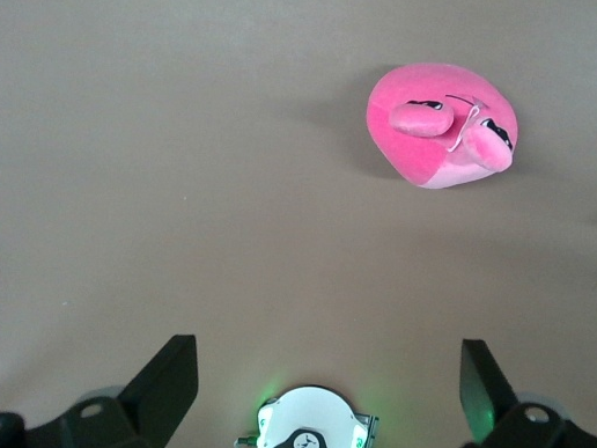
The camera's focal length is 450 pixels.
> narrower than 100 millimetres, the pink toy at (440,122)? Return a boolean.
False
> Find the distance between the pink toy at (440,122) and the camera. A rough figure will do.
427 millimetres
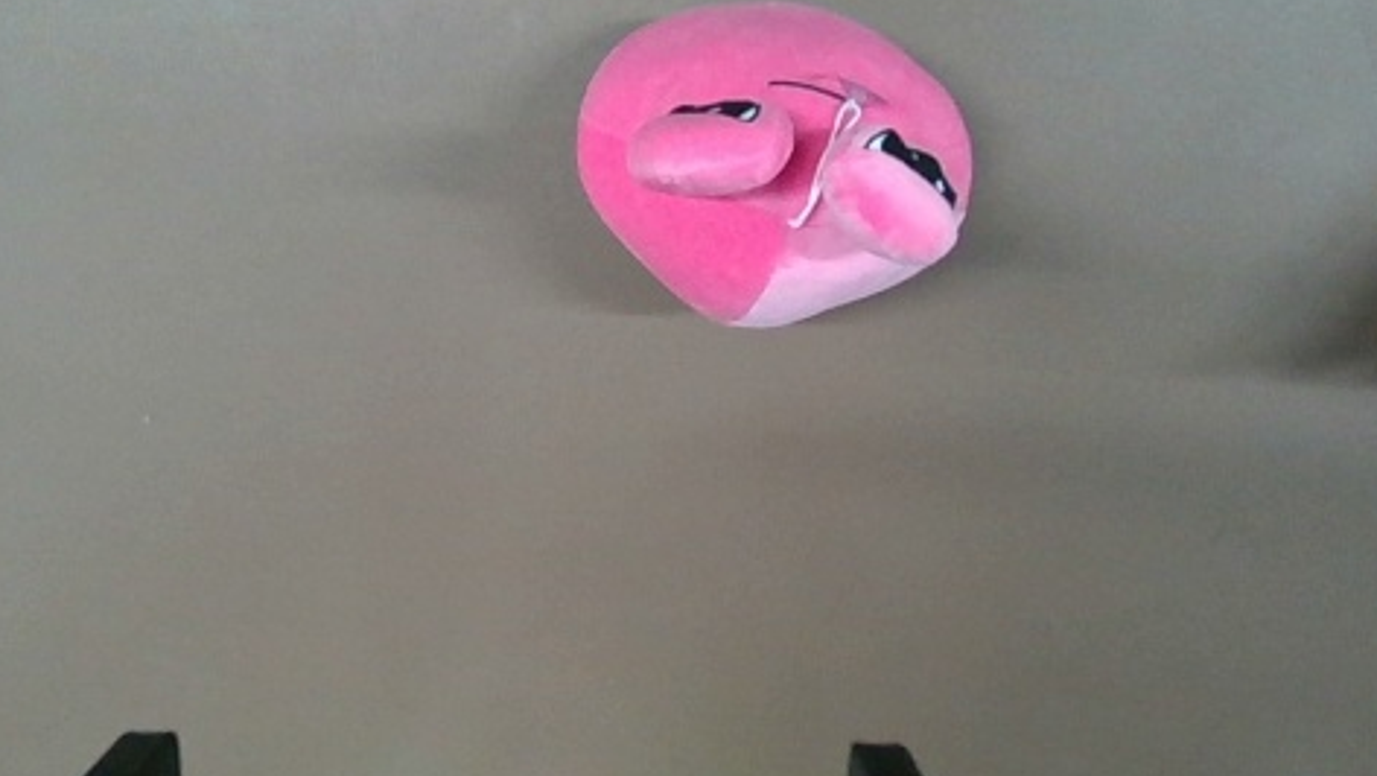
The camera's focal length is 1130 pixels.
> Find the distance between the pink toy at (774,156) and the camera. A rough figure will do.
416 millimetres
